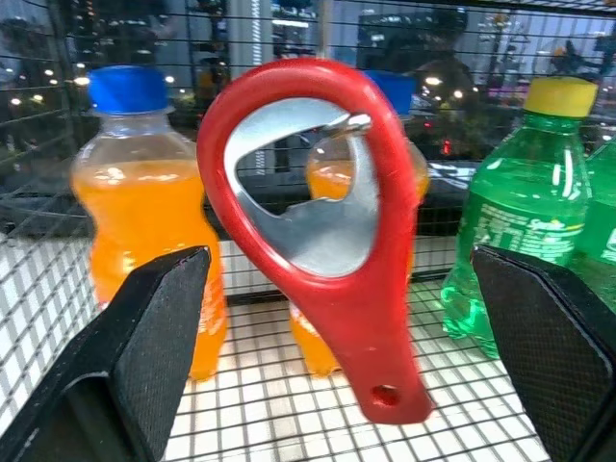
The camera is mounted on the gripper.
**Question:** i need the depth for the point at (468, 295)
a. 0.126 m b. 0.264 m c. 0.551 m
**Answer:** b

**Question:** i need the depth for the point at (558, 216)
a. 0.217 m b. 0.111 m
**Answer:** a

**Question:** i need the depth for the red bottle opener located at (371, 317)
a. 0.101 m b. 0.186 m
**Answer:** a

**Question:** i need the depth for the point at (286, 93)
a. 0.121 m b. 0.084 m
**Answer:** b

**Question:** i need the depth for the point at (568, 297)
a. 0.071 m b. 0.119 m c. 0.025 m d. 0.042 m
**Answer:** a

